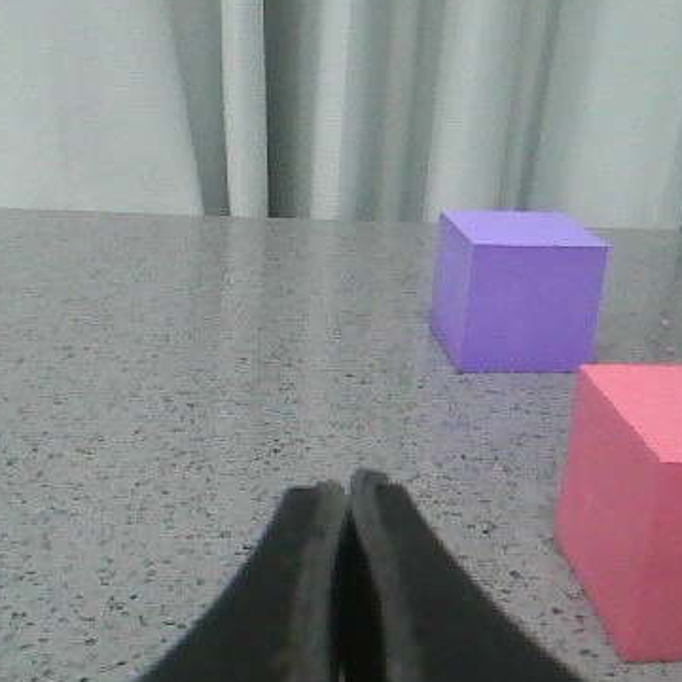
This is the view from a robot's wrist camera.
From what you can see, is the purple cube at 516,273 too wide to fit between fingers opened to 0.2 m?
A: No
B: Yes
=> A
Determine whether the purple cube at 516,273 must move left or right to become horizontally centred in the image.
A: left
B: right
=> A
